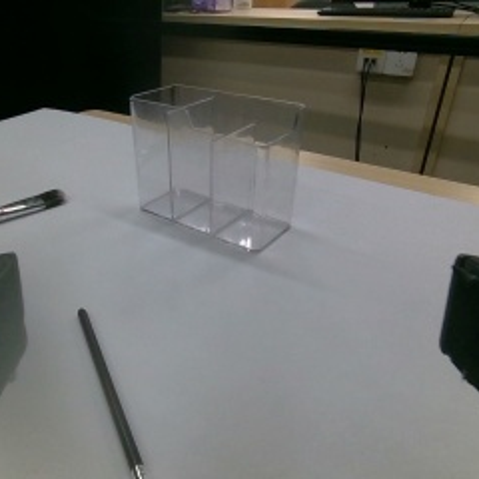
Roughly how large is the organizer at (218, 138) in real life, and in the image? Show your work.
Real size ≈ 13.0 cm
Opposite edges: (137, 158), (296, 177)
Apparent size = √((296 − 137)² + (177 − 158)²) = 160 px
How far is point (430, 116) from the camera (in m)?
1.351
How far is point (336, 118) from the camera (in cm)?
149.2
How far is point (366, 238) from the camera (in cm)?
34.7
